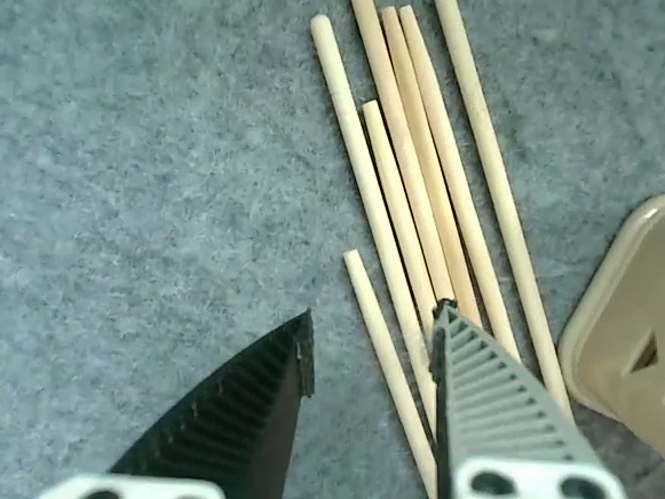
The distance between the camera and the surface at (x=104, y=448) comes out to 15.5 centimeters.
The distance between the camera and the surface at (x=636, y=158) comes out to 15.5 centimeters.
The distance between the camera and the surface at (x=246, y=342) comes out to 15.3 centimeters.
